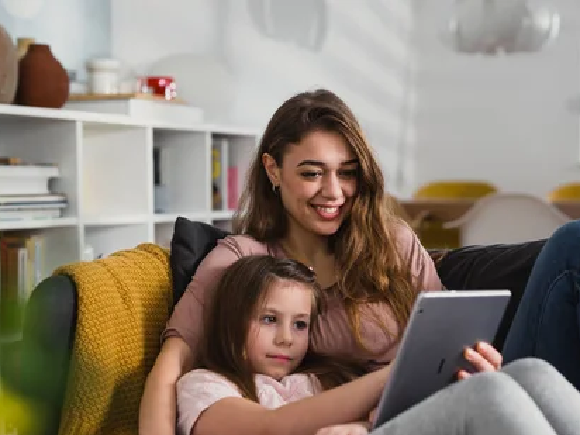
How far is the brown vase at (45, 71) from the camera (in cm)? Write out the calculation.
Opposite edges: (41, 43), (41, 107)
Physical size ~ 20.2 cm
Size in the image = 107 - 43 = 64 px
Focal length ~ 1030 px
Depth = focal length * physical size / size in the image = 1030 * 20.2 / 64 = 325.1 cm
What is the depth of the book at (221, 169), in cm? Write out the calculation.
Opposite edges: (220, 137), (220, 210)
Physical size ~ 28.5 cm
Size in the image = 210 - 137 = 73 px
Depth = focal length * physical size / size in the image = 1030 * 28.5 / 73 = 402.1 cm
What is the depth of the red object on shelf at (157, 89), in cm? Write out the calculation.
Opposite edges: (139, 87), (176, 87)
Physical size ~ 14.2 cm
Size in the image = 176 - 139 = 37 px
Depth = focal length * physical size / size in the image = 1030 * 14.2 / 37 = 395.3 cm
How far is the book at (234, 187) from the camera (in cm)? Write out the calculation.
Opposite edges: (233, 165), (233, 209)
Physical size ~ 17.8 cm
Size in the image = 209 - 165 = 44 px
Depth = focal length * physical size / size in the image = 1030 * 17.8 / 44 = 416.7 cm
